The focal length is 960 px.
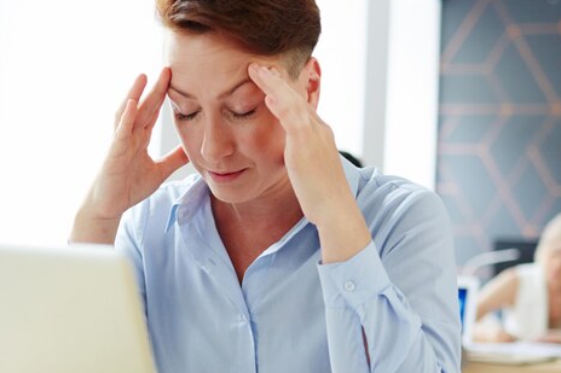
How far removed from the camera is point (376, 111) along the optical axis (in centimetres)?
525

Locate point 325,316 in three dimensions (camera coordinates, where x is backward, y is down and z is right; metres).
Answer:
(-1.27, 0.17, 0.06)

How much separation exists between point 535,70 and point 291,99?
5.77 metres

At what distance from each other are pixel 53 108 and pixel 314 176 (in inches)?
77.4

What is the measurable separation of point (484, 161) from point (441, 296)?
18.7 feet

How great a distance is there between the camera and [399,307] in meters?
1.14

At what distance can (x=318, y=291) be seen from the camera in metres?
1.40

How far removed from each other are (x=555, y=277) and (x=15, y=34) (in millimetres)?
2410

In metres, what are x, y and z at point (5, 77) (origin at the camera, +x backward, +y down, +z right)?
(-3.09, -0.35, -0.89)

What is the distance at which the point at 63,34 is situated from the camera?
3.06 metres

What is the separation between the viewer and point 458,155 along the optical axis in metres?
6.90

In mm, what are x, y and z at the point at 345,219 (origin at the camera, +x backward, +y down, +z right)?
(-1188, 40, 79)

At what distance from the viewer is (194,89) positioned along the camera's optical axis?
1.34 m

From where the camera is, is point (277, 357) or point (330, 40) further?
point (330, 40)

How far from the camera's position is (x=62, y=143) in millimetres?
3001

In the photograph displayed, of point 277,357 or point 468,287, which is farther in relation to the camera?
point 468,287

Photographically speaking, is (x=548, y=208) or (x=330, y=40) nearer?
(x=330, y=40)

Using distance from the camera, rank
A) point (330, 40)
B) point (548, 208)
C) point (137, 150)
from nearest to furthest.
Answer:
1. point (137, 150)
2. point (330, 40)
3. point (548, 208)

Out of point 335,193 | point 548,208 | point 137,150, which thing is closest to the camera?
point 335,193

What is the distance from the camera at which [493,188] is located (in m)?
6.77

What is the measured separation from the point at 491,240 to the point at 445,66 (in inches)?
50.4

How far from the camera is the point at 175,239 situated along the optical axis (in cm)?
151

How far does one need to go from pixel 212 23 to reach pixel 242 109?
0.12m
